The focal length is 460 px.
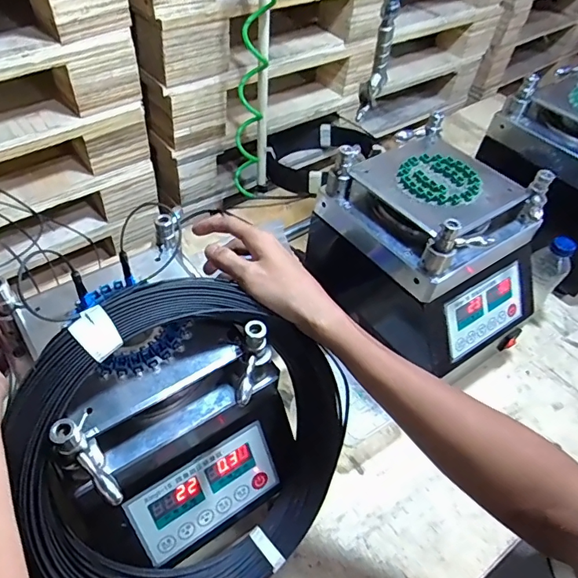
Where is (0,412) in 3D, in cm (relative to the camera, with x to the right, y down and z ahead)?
(-22.7, 9.7, 34.2)

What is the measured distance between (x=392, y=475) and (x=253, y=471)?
24.3 centimetres

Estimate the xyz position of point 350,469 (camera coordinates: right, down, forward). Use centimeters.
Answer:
(8.3, 25.0, 63.7)

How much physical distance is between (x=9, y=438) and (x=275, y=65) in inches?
35.33

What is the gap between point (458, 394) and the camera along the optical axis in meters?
0.41

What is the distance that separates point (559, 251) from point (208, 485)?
0.63m

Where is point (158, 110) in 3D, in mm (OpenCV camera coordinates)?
(-262, -355, 921)

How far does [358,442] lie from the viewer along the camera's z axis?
2.167 ft

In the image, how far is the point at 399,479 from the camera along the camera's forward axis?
2.079 feet

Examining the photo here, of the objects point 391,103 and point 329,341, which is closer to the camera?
point 329,341

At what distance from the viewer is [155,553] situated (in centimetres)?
42.7

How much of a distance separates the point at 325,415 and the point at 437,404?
0.399ft

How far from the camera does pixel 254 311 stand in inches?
16.54

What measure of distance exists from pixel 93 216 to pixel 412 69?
94.8 cm

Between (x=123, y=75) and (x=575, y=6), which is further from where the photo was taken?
(x=575, y=6)

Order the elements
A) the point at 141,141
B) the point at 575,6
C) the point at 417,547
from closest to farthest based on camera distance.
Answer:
the point at 417,547
the point at 141,141
the point at 575,6

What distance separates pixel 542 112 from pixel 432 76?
0.64 metres

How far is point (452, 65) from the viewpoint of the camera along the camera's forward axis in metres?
1.37

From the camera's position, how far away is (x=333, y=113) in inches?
45.81

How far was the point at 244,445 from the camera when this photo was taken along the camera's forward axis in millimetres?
477

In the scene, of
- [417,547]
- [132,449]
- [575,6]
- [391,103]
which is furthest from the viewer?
[575,6]

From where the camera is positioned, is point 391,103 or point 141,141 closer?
point 141,141

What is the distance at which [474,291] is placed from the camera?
25.24 inches
